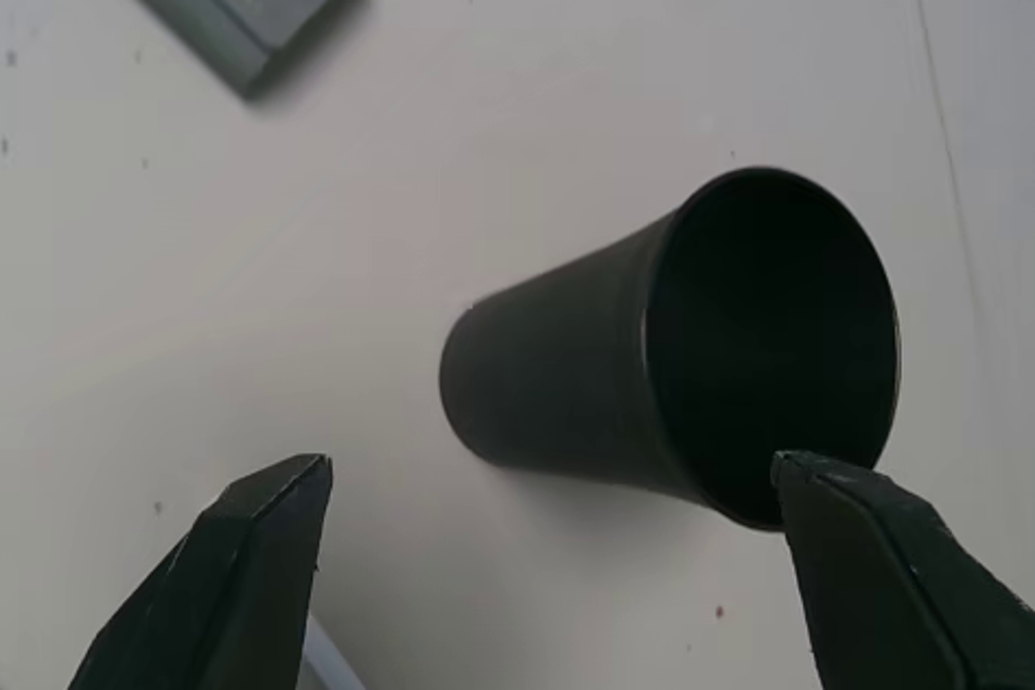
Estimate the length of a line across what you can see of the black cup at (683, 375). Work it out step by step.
True size ≈ 6.9 cm
Edges: (615, 244), (761, 526)
Size in the image = √((761 - 615)² + (526 - 244)²) = 318 px
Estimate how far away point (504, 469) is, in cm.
28.9
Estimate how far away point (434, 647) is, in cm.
27.5
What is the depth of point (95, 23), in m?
0.23
